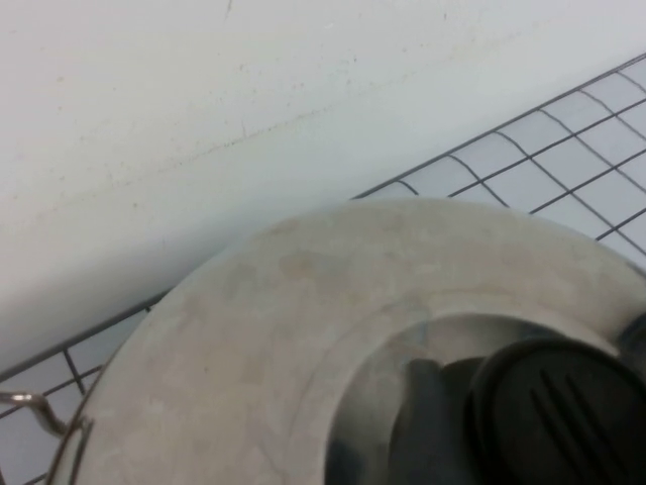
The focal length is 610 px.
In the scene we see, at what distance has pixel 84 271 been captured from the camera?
359mm

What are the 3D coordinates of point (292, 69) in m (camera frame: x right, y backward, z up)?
(-0.016, -0.362, 0.108)

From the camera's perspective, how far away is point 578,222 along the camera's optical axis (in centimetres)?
48.2

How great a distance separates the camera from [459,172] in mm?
521

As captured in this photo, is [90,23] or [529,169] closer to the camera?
[90,23]

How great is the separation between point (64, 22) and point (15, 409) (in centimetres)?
20.0

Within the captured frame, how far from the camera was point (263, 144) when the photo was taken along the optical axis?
39.0 cm

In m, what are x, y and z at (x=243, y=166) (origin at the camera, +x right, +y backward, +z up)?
(-0.048, -0.390, 0.054)

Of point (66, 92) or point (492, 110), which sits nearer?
point (66, 92)

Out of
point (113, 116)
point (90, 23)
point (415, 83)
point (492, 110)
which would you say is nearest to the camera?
point (90, 23)

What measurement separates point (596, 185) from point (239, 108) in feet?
1.037

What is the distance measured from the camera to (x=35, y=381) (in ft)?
1.116

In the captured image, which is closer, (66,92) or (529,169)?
(66,92)

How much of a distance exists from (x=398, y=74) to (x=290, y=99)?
0.302 ft

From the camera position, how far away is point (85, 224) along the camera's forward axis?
33.9 cm

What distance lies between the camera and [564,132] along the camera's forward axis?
0.558m

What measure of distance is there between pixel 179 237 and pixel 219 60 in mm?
120

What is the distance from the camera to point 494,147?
542 millimetres

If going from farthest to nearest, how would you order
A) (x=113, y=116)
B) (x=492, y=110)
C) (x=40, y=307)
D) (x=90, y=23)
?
1. (x=492, y=110)
2. (x=40, y=307)
3. (x=113, y=116)
4. (x=90, y=23)

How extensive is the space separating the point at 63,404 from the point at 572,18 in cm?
46.4

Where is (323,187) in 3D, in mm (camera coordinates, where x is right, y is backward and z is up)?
(3, -454, 48)

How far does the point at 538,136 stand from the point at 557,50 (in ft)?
0.253

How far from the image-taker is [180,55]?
1.013 feet
